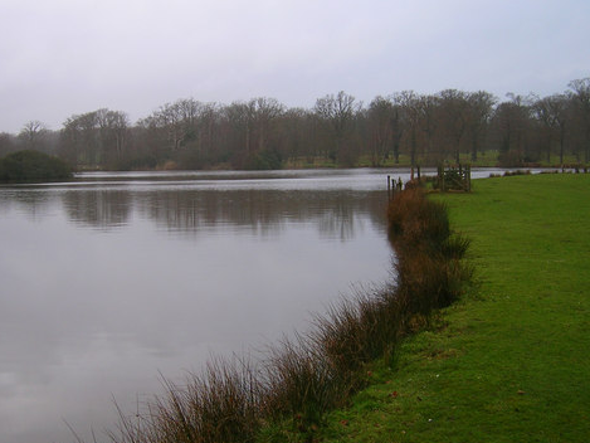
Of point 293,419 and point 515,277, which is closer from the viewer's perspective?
point 293,419

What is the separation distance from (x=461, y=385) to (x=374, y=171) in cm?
7463

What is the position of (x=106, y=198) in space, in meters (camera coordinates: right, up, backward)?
(-12.88, 1.59, -38.60)

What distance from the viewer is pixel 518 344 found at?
6494 mm

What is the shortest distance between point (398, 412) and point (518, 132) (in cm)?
8229

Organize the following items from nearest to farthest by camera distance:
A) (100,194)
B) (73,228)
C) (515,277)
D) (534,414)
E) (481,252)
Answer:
(534,414)
(515,277)
(481,252)
(73,228)
(100,194)

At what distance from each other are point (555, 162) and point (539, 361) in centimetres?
7620

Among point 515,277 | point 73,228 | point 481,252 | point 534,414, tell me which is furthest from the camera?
point 73,228

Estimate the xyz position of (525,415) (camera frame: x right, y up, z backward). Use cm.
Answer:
(182, -154, -474)

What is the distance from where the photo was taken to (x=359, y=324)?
7662 mm

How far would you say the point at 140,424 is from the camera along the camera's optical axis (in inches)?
244

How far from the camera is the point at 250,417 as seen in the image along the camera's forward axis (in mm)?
5289

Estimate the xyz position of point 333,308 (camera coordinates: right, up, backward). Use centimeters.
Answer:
(67, -152, -1018)

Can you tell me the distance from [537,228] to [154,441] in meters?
13.2

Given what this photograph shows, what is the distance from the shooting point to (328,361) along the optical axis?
666 centimetres

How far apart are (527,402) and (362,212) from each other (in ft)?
71.4

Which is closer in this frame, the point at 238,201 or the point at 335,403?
the point at 335,403

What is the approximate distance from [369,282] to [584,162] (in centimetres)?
6794

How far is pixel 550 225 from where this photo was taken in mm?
15951

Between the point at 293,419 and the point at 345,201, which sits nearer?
the point at 293,419

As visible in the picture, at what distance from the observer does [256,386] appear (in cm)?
613

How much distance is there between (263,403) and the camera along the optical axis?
18.4ft

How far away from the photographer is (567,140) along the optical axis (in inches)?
3034
